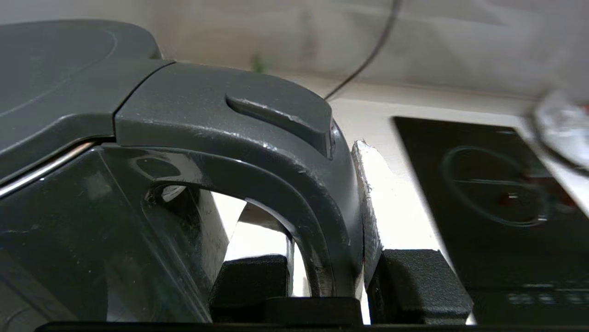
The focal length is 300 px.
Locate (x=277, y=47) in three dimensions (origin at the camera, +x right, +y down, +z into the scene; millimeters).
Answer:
(-34, -246, 591)

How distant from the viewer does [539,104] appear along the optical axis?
2.299 feet

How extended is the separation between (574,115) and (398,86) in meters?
0.366

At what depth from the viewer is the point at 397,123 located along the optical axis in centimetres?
65.3

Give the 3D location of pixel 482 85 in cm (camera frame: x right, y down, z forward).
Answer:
(43.7, -20.0, 68.7)

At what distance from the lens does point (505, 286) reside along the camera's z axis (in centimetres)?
42.0

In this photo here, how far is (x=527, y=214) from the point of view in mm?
524

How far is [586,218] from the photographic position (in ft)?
1.775

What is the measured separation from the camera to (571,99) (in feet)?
2.257

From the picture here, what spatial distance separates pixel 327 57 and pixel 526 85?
0.483m

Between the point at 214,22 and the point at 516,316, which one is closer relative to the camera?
the point at 516,316

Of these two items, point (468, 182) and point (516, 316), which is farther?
point (468, 182)

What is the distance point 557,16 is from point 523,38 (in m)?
0.061

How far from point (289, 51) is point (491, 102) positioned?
0.505m

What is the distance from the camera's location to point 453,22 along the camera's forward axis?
578mm

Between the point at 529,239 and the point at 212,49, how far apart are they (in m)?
0.656

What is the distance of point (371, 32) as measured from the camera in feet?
1.910

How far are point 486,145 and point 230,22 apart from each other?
0.587 meters

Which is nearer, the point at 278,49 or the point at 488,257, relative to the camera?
the point at 488,257

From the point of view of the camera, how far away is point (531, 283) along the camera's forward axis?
0.430 m

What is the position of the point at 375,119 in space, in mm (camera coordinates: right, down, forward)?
(178, -115, 653)
